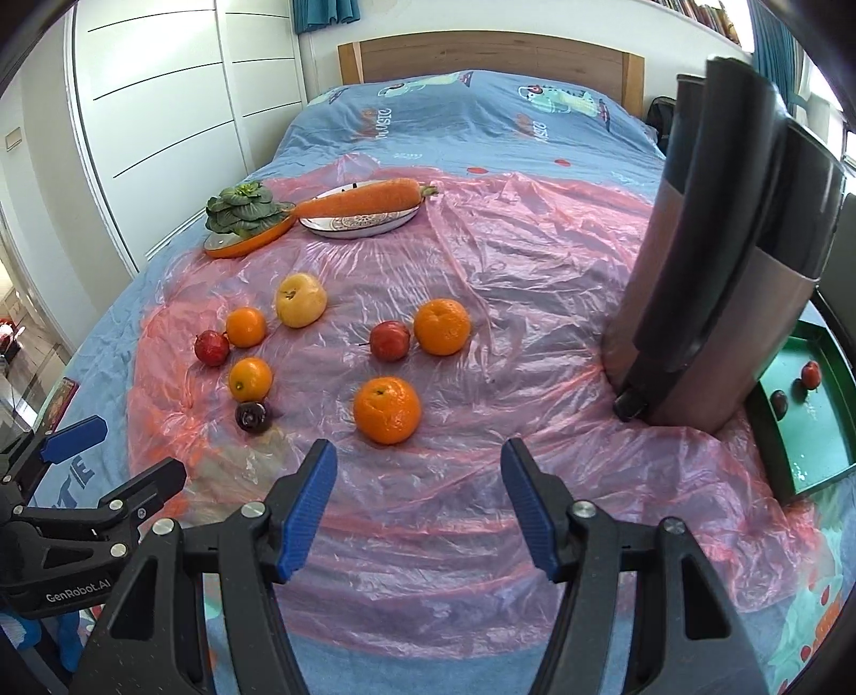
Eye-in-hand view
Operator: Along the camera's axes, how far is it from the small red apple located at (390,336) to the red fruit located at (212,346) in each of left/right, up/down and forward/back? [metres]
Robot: Left: 0.172 m; down: 0.005 m; forward: 0.017 m.
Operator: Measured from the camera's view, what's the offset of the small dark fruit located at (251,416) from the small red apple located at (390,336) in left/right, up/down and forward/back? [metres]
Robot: Left: 0.104 m; down: 0.060 m; back: 0.028 m.
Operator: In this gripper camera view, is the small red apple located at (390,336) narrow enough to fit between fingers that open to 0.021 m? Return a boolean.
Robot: False
